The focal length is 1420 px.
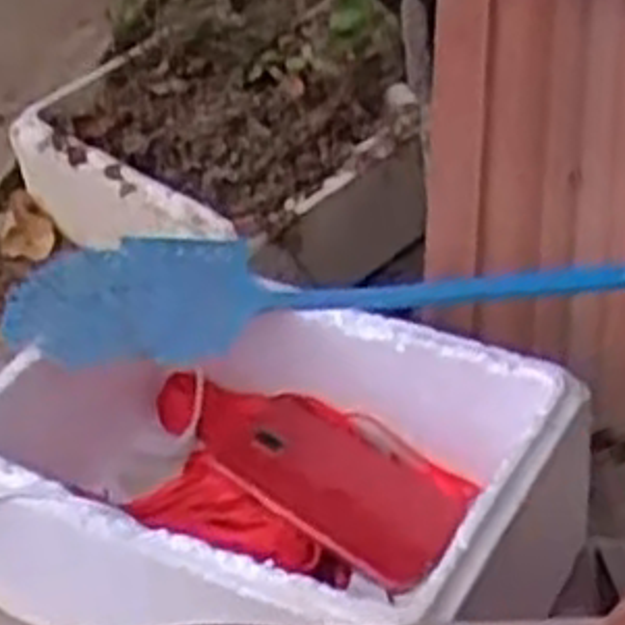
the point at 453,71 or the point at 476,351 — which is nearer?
the point at 476,351

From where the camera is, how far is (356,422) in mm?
955

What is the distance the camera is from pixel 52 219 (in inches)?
51.33

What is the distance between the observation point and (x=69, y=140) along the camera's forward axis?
1.22m

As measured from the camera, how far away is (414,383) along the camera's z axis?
0.91 meters

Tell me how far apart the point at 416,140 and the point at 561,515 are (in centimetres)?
35.8

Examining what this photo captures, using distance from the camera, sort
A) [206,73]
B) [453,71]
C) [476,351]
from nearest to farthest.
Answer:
[476,351], [453,71], [206,73]

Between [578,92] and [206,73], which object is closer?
[578,92]

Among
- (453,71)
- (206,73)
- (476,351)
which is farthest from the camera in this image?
(206,73)

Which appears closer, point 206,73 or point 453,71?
point 453,71

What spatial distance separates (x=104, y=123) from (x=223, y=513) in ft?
1.51

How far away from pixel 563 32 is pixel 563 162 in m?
0.09

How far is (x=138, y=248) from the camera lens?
968 millimetres

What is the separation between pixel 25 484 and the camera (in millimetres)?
844

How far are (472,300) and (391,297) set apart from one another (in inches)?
2.23

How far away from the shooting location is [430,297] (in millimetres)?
926

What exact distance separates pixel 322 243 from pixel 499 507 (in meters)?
0.39

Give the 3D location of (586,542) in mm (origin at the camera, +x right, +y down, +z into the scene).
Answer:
(182, 153, 938)

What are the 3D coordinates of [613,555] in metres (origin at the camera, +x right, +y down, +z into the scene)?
(0.200, 0.162, 0.940)

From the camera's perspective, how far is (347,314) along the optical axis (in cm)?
91.7

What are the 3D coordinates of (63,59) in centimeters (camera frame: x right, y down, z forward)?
(-27.6, -28.1, 159.3)

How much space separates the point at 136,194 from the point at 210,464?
31.3 cm

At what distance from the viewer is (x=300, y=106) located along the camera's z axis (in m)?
1.20
